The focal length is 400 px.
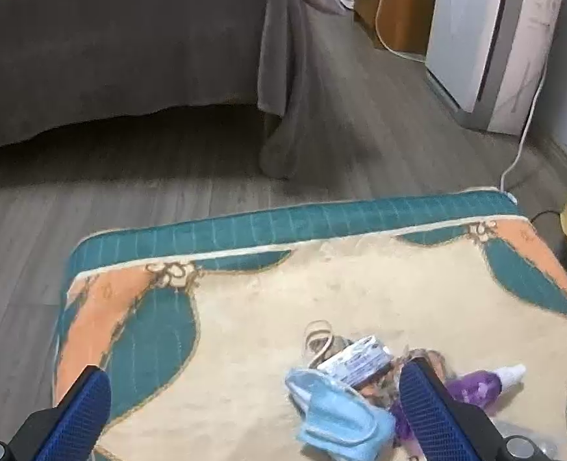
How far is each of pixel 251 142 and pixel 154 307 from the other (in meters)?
0.683

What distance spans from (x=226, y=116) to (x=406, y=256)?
2.572 ft

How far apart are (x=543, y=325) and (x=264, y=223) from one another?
30.1 centimetres

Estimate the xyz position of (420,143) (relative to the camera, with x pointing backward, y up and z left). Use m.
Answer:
(-1.003, 0.233, -0.364)

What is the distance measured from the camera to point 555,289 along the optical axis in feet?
1.162

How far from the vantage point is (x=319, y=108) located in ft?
3.623

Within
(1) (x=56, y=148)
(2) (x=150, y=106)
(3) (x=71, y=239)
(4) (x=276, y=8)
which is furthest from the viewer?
(1) (x=56, y=148)

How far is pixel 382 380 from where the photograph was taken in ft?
0.976

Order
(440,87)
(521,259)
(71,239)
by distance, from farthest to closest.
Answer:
(440,87), (71,239), (521,259)

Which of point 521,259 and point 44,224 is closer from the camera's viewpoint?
point 521,259

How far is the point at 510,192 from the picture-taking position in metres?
0.883

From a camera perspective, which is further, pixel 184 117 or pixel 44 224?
pixel 184 117

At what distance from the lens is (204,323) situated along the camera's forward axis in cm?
32.5

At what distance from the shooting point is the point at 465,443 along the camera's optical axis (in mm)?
71

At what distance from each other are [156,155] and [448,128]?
81.6 cm

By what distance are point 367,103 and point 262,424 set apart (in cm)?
106.4

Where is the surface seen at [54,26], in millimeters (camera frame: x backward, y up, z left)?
(-644, 432, 458)

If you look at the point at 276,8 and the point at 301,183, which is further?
the point at 301,183

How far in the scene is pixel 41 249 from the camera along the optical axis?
680mm

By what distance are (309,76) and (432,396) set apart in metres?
0.839

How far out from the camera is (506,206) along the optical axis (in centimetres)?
44.4

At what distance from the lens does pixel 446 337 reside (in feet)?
1.066

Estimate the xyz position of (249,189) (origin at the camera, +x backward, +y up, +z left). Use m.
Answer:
(-0.825, 0.086, 0.069)
